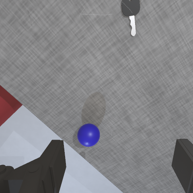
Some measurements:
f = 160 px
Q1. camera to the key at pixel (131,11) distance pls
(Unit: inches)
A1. 8.6in.

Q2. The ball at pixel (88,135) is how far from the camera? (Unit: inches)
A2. 10.2in.

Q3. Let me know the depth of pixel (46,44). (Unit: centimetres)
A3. 24.2cm.

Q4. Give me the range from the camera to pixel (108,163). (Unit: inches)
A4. 13.0in.

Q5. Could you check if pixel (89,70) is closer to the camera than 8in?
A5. No.

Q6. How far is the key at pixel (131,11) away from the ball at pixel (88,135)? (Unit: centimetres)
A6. 19.6cm.

